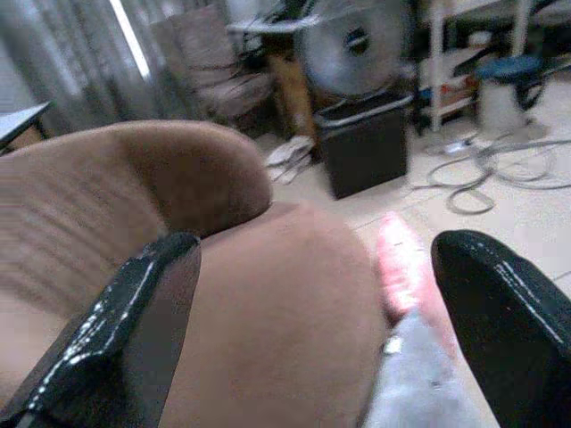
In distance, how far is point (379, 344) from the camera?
23.60 inches

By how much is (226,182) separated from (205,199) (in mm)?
67

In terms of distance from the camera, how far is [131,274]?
0.240 ft

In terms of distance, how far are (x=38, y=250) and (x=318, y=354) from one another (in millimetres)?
536

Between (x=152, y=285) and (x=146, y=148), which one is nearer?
(x=152, y=285)

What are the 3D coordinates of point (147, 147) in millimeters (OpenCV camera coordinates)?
(-332, -158, 869)

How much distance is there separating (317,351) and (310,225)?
1.146 ft

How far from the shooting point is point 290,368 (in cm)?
55.0

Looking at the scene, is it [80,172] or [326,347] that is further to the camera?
[80,172]

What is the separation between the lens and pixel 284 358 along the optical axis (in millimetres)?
566

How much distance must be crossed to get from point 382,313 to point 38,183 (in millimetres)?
720

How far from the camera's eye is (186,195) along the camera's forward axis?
90.2cm

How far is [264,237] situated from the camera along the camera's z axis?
2.845ft

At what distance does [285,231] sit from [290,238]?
3.8 centimetres

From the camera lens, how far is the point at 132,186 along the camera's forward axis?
850 millimetres

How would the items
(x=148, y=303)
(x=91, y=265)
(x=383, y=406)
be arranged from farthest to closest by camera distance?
(x=91, y=265) > (x=383, y=406) > (x=148, y=303)

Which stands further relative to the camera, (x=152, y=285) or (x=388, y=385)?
(x=388, y=385)

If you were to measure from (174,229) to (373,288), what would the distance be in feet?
1.649

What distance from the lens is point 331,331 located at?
597 mm

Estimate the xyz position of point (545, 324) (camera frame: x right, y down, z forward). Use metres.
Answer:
(0.044, 0.019, 0.062)

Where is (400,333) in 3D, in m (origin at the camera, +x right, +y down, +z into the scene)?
(0.190, 0.200, 0.612)

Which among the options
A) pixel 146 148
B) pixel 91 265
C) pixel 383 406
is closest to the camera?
pixel 383 406

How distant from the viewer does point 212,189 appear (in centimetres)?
91.7
